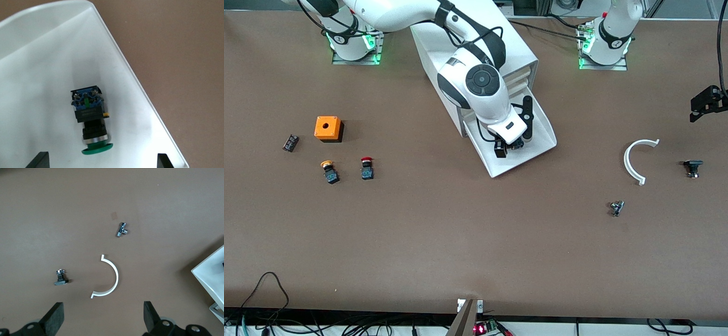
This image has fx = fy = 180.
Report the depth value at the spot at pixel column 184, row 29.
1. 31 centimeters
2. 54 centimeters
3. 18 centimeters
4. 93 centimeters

1.

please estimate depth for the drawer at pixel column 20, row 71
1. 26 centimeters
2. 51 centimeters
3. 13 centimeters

1.

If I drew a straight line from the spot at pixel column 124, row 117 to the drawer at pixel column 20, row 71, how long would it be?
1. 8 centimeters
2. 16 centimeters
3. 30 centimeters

2.

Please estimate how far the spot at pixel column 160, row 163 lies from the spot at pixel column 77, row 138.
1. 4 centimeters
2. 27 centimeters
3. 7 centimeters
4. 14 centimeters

4.

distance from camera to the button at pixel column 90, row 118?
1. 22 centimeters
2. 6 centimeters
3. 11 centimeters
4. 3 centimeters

1.

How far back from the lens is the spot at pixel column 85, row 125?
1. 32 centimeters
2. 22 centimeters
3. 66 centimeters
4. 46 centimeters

2.

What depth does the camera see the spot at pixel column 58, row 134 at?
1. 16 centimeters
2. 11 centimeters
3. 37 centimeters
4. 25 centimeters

4.

